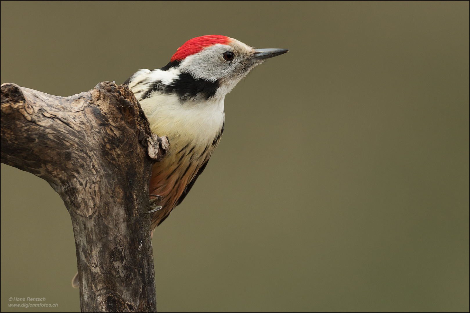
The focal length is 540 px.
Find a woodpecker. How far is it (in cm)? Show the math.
Location: (190, 112)
Edges: (77, 286), (222, 36)
Size in pixels = sqrt((222 - 77)^2 + (286 - 36)^2) = 289 px
Real size: about 16.0 cm
Distance from the camera = focal length * real size / size in pixels = 540 * 16.0 / 289 = 29.9 cm
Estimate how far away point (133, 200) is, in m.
0.255
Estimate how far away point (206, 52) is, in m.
0.304
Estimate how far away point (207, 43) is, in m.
0.305
